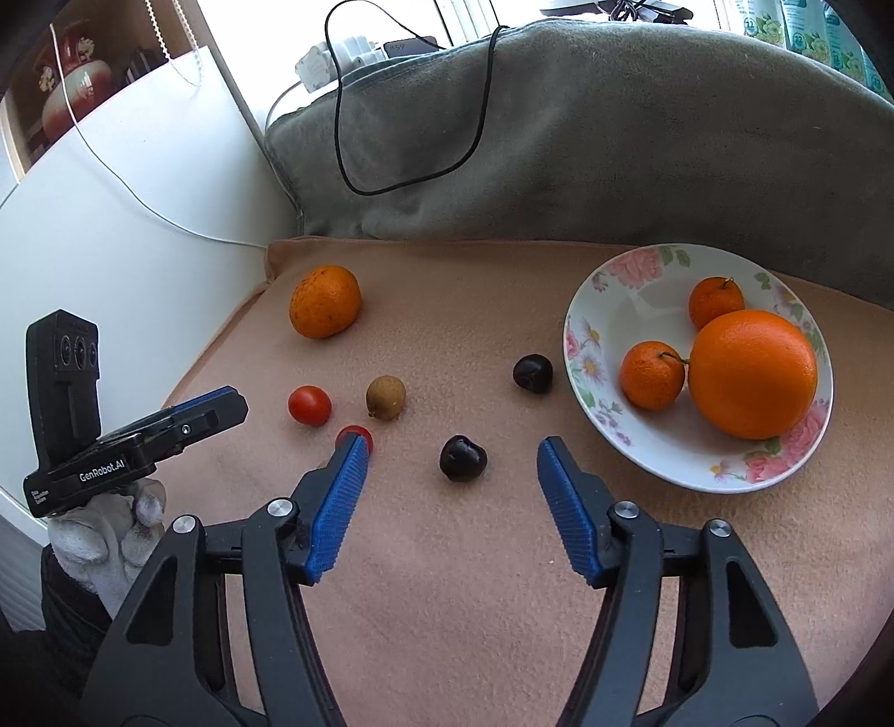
Provide the 3D position vector of the dark cherry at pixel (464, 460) in the camera's frame, axes x forward, y right, z up, in inches.
Answer:
(6.8, 0.3, -2.2)
